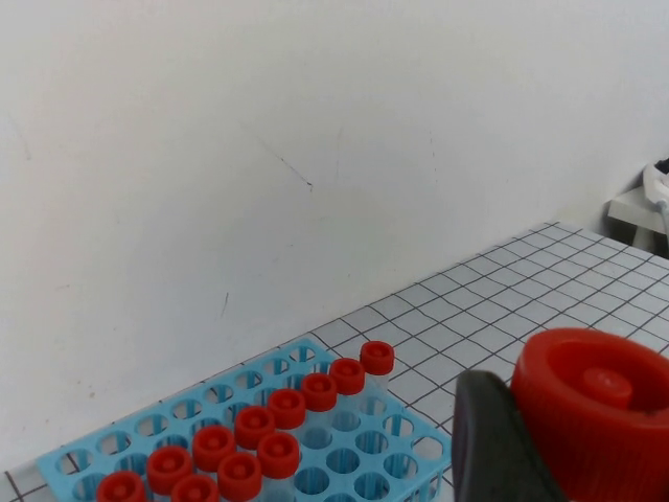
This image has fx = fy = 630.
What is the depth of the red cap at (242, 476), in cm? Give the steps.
Real span ≈ 2.8 cm
Edges: (217, 476), (261, 476)
Apparent span = 261 - 217 = 44 px
Depth = focal length · real span / apparent span = 630 · 2.8 / 44 = 40.1 cm
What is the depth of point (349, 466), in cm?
51.7
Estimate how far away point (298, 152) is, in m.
0.63
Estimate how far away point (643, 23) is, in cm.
97.4
